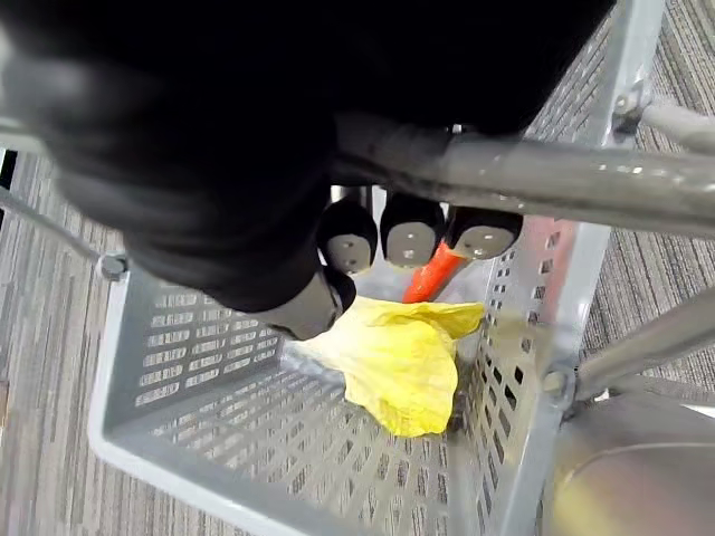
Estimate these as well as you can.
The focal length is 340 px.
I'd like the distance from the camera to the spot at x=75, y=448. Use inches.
25.2 in
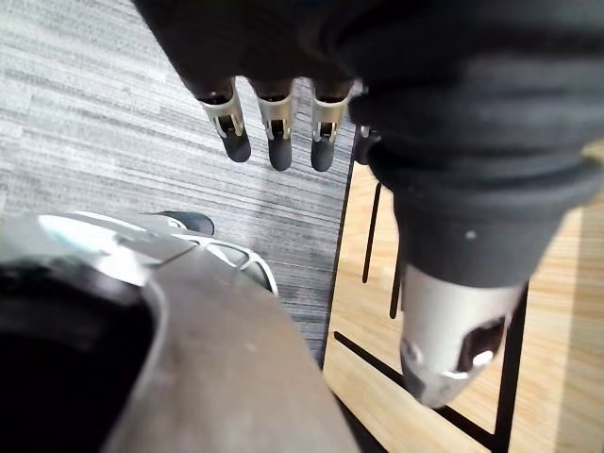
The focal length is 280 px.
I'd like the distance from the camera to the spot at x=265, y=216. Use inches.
24.6 in
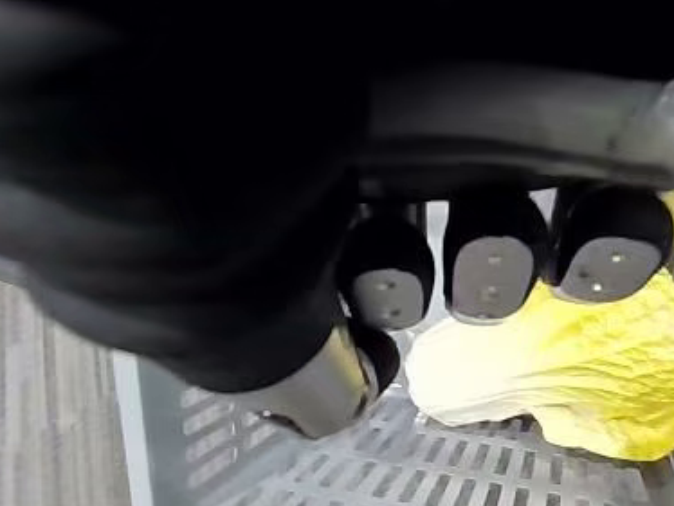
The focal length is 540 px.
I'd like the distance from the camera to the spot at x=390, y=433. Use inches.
13.4 in
